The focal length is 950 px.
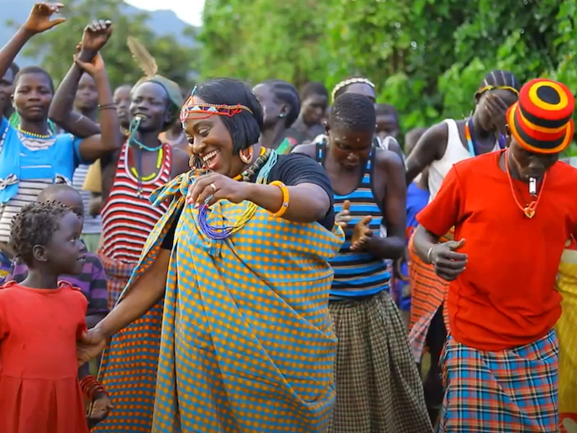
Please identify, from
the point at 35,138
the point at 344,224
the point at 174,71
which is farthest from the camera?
the point at 174,71

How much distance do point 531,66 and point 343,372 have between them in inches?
253

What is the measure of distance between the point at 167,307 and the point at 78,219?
675 millimetres

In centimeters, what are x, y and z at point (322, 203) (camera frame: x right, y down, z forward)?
(12, -5, 348)

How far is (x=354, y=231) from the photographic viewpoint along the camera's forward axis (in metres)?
4.74

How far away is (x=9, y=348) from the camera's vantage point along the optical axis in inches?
149

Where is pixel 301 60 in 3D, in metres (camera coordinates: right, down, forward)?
(0.22, -2.69, 16.45)

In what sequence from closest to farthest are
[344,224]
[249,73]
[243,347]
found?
[243,347], [344,224], [249,73]

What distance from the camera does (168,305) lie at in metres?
3.65

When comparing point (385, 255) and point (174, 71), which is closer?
point (385, 255)

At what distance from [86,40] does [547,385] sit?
3099mm

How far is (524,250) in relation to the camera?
4.02 meters

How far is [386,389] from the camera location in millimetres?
4949

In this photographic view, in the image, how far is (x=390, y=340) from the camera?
16.3 feet

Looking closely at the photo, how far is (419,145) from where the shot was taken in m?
5.86

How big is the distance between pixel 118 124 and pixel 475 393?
279 cm

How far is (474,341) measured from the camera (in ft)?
13.5

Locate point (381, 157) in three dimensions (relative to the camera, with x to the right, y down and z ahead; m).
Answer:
(0.50, -0.31, 5.05)

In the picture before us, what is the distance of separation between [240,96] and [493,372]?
1.61 m

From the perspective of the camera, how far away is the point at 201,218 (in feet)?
11.8

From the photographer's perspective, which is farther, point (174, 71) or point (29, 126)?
point (174, 71)

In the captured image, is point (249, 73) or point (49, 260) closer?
point (49, 260)

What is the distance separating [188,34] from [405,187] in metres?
25.9
